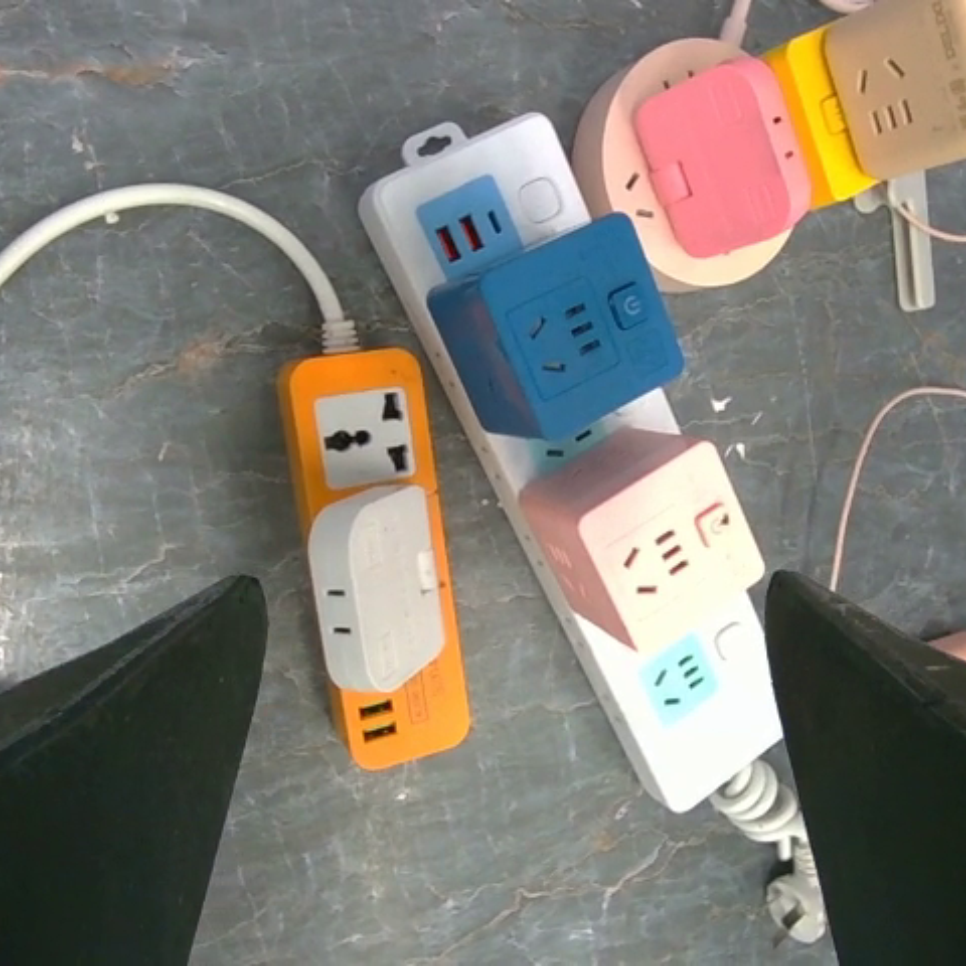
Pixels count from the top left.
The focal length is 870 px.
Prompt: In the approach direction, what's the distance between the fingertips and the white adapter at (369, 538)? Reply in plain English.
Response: The white adapter at (369, 538): 86 mm.

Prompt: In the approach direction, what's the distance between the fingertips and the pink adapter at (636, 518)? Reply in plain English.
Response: 101 mm or so.

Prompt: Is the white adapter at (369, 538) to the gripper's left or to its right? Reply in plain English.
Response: Pretty sure it's left.

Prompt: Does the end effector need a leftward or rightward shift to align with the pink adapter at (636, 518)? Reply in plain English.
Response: Right, no doubt.

